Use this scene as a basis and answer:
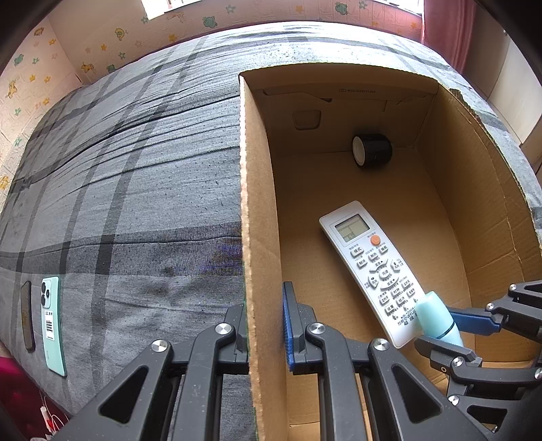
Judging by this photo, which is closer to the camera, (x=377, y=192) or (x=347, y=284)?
(x=347, y=284)

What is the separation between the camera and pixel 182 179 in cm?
23.9

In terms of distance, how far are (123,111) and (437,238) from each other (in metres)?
0.642

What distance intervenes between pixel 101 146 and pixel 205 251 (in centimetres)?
37.9

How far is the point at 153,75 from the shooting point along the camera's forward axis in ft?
1.343

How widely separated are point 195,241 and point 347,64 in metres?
0.227

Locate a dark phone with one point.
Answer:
(28,315)

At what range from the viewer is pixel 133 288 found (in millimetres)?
188

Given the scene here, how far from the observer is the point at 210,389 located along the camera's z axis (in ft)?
0.160

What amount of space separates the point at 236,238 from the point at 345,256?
4.02 inches

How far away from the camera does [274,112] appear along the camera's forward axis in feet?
0.595

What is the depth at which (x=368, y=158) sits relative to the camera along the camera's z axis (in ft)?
0.632

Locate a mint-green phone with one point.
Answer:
(53, 322)

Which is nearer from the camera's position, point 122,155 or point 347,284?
point 347,284

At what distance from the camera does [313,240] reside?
18.9 centimetres

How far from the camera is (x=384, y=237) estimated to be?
0.537ft

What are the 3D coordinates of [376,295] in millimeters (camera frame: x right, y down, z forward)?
(85, 47, 142)

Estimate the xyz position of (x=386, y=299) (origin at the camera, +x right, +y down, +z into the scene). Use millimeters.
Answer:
(93, 50, 139)

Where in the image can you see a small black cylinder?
(373, 149)

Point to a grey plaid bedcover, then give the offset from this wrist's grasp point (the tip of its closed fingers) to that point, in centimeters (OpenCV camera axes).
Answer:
(136,190), offset (-18.1, -9.6, 11.3)

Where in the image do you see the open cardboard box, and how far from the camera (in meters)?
[259,210], 0.097 meters
